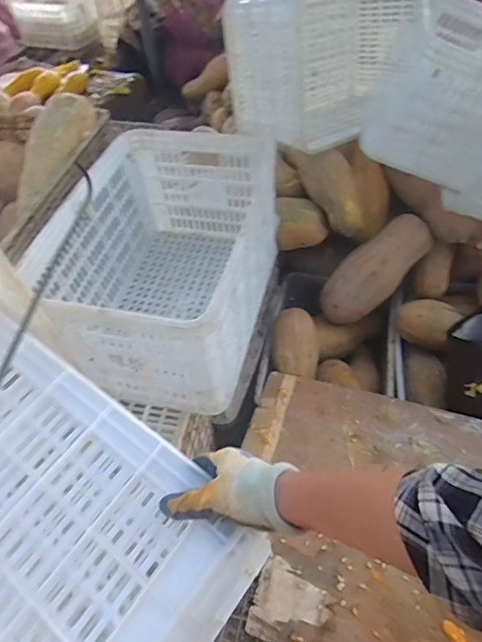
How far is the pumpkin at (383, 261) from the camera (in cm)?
125.9
